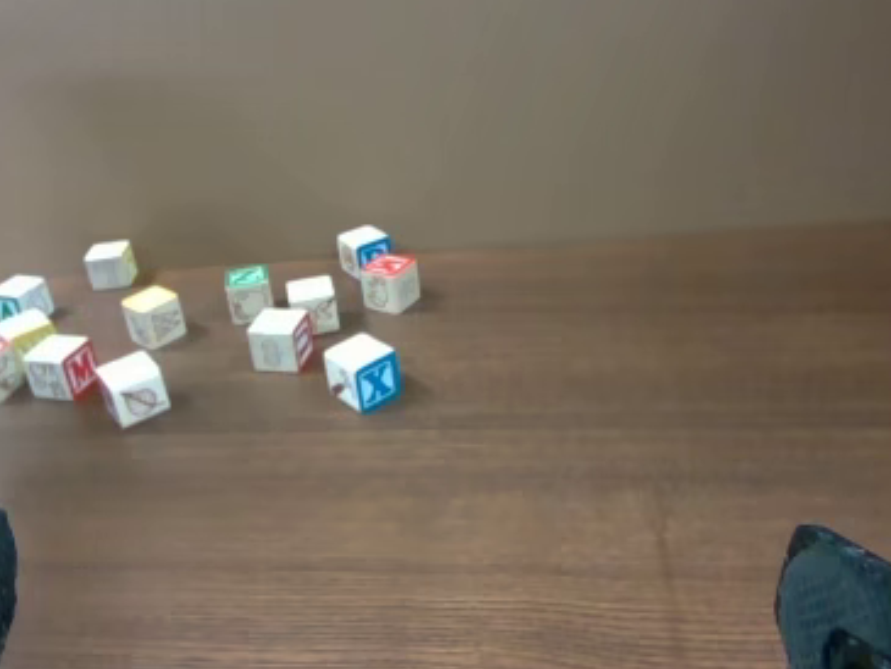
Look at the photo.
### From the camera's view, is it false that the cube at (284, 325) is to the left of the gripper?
no

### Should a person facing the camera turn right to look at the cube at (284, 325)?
yes

